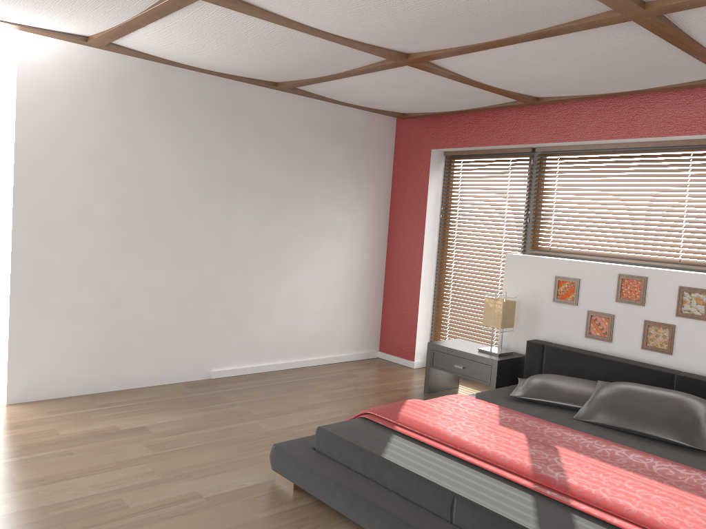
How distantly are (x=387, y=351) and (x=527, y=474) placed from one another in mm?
3588

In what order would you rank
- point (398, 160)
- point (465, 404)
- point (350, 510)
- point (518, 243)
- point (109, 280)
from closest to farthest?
1. point (350, 510)
2. point (465, 404)
3. point (109, 280)
4. point (518, 243)
5. point (398, 160)

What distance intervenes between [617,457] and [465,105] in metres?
2.90

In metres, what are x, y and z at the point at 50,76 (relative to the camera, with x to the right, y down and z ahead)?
(-1.99, -1.24, 4.03)

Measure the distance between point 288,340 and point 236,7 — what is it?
3.22m

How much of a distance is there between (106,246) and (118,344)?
729mm

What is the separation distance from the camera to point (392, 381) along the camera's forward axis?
5.34 m

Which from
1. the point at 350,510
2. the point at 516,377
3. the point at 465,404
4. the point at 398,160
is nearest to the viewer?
the point at 350,510

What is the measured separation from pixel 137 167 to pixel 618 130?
350 cm

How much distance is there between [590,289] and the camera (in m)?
4.46

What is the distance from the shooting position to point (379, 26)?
2966mm

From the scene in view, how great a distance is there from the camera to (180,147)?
4665 mm

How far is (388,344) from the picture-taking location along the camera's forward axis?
20.3ft

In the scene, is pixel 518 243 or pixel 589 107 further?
pixel 518 243

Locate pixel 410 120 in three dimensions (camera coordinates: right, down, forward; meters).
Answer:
(0.56, -1.40, 5.97)

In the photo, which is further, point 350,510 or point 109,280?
point 109,280

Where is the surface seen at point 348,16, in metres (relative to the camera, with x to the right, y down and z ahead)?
(-0.02, -1.16, 2.86)

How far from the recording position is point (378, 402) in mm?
4701

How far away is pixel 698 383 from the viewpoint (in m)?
3.74

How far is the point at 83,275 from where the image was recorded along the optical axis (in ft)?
14.1

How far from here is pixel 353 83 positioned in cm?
434

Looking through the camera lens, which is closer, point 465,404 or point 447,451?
point 447,451

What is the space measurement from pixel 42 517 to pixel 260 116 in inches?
135
